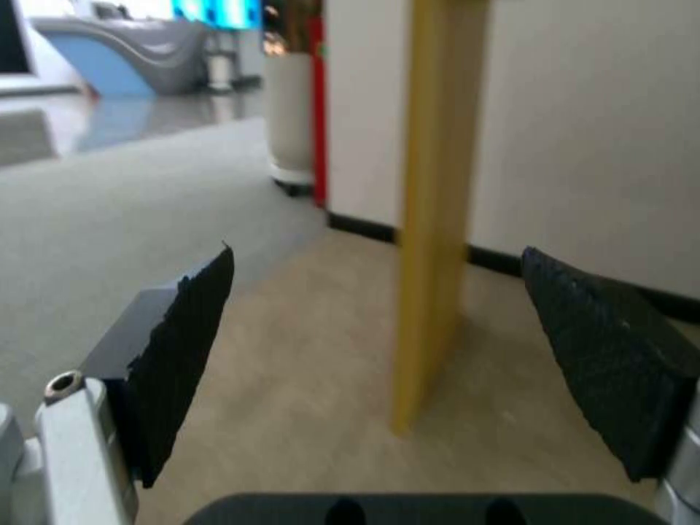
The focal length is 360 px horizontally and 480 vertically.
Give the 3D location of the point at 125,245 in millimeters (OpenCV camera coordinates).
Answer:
(-859, -45, 1343)

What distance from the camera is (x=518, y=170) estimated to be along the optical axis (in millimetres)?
1056

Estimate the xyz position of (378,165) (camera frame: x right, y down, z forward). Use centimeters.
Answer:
(9.5, -25.6, 125.8)

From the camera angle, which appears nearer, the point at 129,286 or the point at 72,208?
the point at 129,286

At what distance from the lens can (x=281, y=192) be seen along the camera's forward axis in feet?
5.844

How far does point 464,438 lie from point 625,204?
692 mm

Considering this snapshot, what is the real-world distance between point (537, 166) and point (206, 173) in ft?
5.630

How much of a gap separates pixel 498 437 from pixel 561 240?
581 millimetres

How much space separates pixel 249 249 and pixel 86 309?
0.503 metres

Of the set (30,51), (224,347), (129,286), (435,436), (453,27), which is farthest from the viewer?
(30,51)

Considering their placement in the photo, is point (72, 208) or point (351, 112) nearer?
point (351, 112)

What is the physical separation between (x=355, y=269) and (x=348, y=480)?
2.063 feet

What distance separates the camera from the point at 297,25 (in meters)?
1.615

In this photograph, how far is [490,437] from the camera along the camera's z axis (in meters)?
0.676

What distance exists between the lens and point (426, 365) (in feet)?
2.394

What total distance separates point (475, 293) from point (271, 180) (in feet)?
4.105

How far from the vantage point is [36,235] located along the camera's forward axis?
1.401 metres

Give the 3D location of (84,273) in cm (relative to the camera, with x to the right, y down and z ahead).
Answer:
(-89.2, 3.0, 117.8)

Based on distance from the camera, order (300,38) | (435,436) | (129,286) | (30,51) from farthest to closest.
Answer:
(30,51) → (300,38) → (129,286) → (435,436)

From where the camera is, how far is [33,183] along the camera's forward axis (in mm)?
1881

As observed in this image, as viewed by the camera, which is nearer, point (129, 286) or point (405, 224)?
point (405, 224)

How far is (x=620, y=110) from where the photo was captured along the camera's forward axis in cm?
89.9

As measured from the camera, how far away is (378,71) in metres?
1.164
